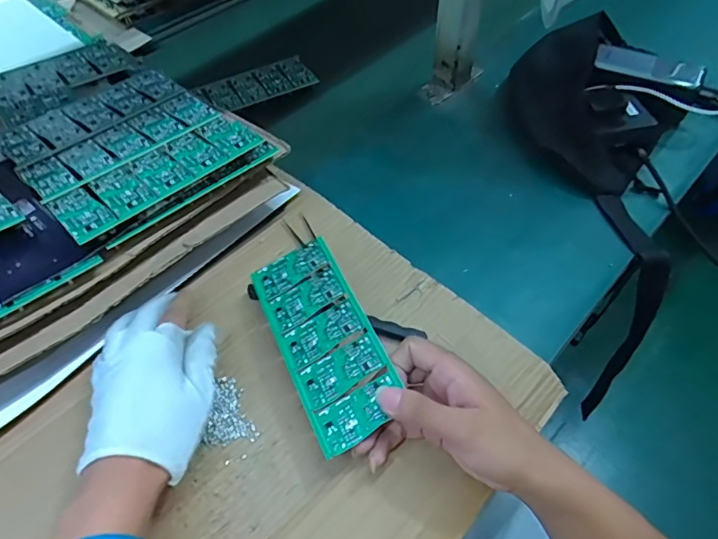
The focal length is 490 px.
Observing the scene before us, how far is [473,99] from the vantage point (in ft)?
2.10

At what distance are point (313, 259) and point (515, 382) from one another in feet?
0.67

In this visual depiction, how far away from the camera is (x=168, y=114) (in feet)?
1.61

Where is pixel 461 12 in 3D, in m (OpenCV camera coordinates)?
(0.117, -0.294, 0.561)

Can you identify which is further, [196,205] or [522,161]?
[522,161]

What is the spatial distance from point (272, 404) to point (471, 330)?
0.604ft

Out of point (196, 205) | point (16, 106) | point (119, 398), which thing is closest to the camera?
point (119, 398)

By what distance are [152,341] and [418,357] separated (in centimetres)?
20.0

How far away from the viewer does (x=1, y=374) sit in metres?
0.36

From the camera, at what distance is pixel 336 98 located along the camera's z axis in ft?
2.21

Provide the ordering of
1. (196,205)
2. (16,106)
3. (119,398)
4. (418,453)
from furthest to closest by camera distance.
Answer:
(16,106)
(196,205)
(418,453)
(119,398)

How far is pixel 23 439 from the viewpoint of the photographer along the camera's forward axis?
0.39 metres

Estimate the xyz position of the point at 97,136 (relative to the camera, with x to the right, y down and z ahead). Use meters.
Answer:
(-0.250, -0.127, 0.471)

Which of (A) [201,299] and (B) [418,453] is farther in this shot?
(A) [201,299]

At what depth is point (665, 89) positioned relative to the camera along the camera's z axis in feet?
1.76

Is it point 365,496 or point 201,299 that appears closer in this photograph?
point 365,496

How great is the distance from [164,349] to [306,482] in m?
0.14

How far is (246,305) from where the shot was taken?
452mm

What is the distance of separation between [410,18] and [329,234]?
350mm

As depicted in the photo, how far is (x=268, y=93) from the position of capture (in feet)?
2.15

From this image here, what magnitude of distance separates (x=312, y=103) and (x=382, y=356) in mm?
433

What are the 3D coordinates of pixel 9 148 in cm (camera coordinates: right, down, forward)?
(-32.9, -11.4, 46.4)

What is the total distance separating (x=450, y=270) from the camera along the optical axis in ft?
1.87
